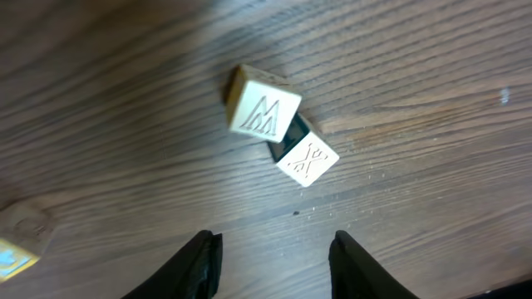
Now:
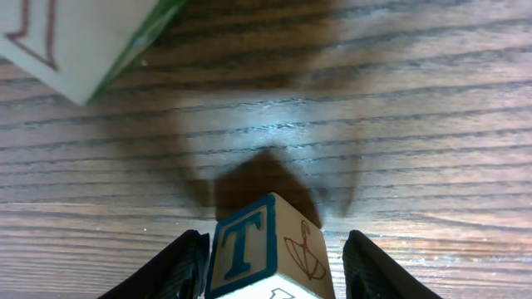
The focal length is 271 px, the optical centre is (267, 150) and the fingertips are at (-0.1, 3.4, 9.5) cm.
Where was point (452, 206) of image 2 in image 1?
[392, 97]
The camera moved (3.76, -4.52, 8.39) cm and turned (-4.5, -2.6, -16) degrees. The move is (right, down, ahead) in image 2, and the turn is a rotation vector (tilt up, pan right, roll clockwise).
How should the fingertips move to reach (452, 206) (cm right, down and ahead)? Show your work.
Same point in image 1: (392, 97)
Lens distortion: small
With the camera's turn undone = (392, 97) rotated by (4.5, 2.6, 16) degrees = (422, 113)
Shift in y = 113 - 206 = -93 px
Pixels from centre = 113 - 150 = -37 px
Depth = (focal length * move down - pixels from centre * move ahead) / shift = (271 * (-4.52) - (-37) * 8.39) / (-93) = (-1224.92 - (-310.43)) / (-93) = -914.49 / (-93) = 9.8 cm
Right of the camera = (x - centre x) * depth / focal length = (452 - 267) * 9.8 / 271 = 6.7 cm
Down from the camera = (y - centre y) * depth / focal length = (206 - 150) * 9.8 / 271 = 2.0 cm
Offset = (right, down, depth) - fingertips = (6.7, 2.0, 9.8) - (-0.1, 3.4, 9.5) = (6.8, -1.4, 0.3) cm
Would the fingertips close on that exact spot? no
